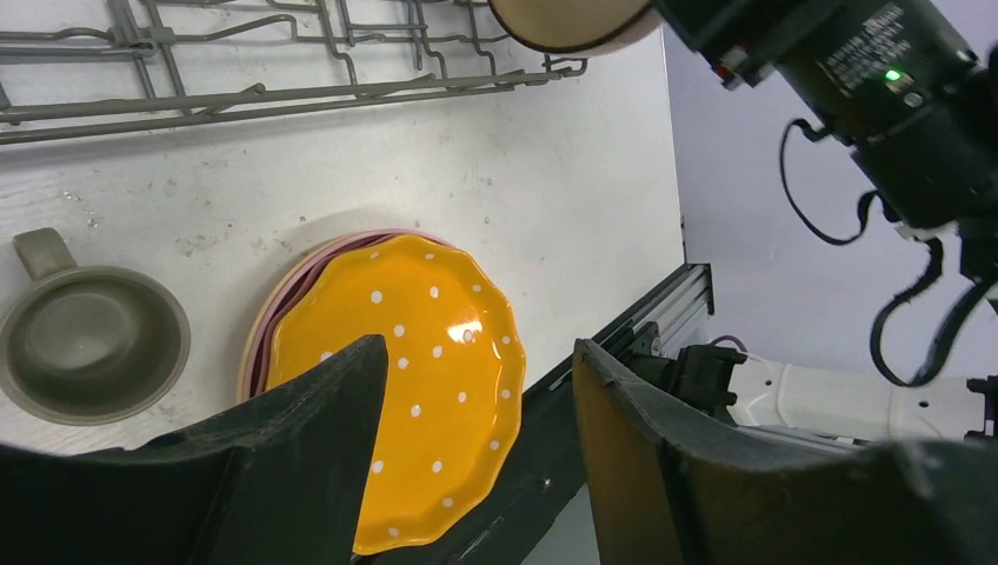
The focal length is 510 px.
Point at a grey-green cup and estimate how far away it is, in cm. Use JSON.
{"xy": [94, 330], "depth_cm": 24.3}
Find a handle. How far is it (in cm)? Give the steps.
Location: (39, 246)
Endpoints: (33, 231), (54, 273)
Size in the image = √((54 − 33)² + (273 − 231)²) = 47 px
Physical size ≈ 1.9 cm
Depth = focal length × physical size ÷ size in the image = 510 × 1.9 ÷ 47 = 20.6 cm
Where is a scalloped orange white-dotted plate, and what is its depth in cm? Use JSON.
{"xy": [404, 288], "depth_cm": 33.6}
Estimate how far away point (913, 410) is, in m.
0.424
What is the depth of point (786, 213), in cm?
73.1
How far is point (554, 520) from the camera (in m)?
0.558
